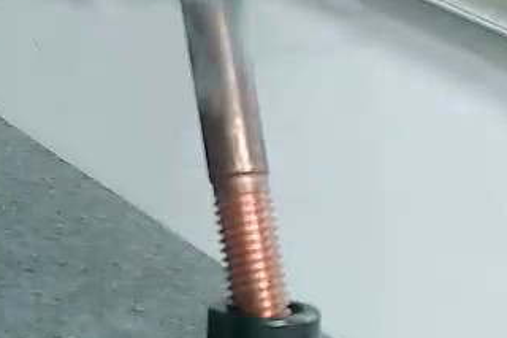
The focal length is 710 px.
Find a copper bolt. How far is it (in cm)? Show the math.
Location: (228, 107)
Edges: (210, 1), (261, 316)
Size in the image = √((261 - 210)² + (316 - 1)²) = 319 px
Physical size ≈ 5.2 cm
Distance from the camera = focal length × physical size / size in the image = 710 × 5.2 / 319 = 11.6 cm
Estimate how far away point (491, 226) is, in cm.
47.2
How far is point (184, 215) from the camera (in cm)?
58.7
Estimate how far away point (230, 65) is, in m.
0.115
